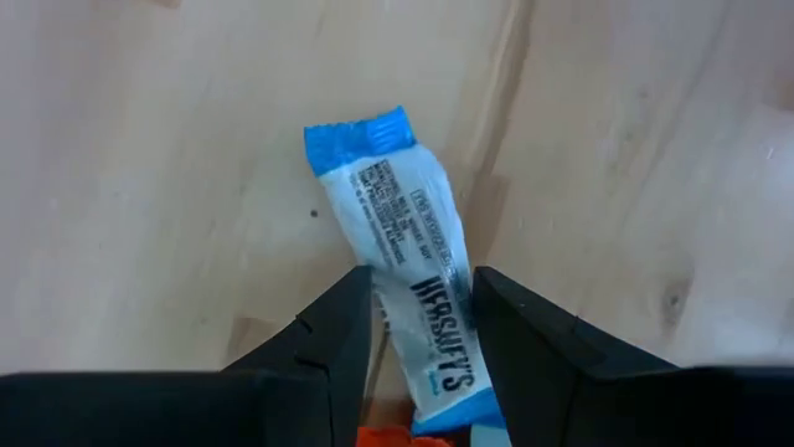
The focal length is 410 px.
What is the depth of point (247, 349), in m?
0.12
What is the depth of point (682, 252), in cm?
12.5
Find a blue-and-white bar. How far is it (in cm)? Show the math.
Position in the image: (403, 299)
Edge pixels: (358, 121), (478, 423)
Span in pixels = sqrt((478 - 358)**2 + (423 - 121)**2) = 325 px
Real span ~ 8.7 cm
Depth = focal length * real span / span in pixels = 410 * 8.7 / 325 = 11.0 cm
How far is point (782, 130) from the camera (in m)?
0.13
